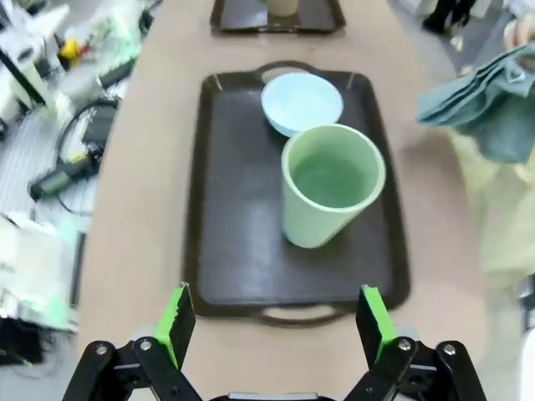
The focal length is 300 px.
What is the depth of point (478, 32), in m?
2.042
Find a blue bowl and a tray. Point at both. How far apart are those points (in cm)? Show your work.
Blue bowl: pixel (299, 100), depth ≈ 41.1 cm
Tray: pixel (244, 271), depth ≈ 37.2 cm
Difference across the image ≈ 24.3 cm
Depth difference = 41.1 − 37.2 = 3.9 cm
Straight-line distance = √(difference across the image² + depth difference²) = √(24.3² + 3.9²) = 24.6 cm
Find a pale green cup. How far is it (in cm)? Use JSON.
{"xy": [333, 166], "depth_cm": 32.2}
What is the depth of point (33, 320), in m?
0.440
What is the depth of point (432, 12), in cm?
186.8
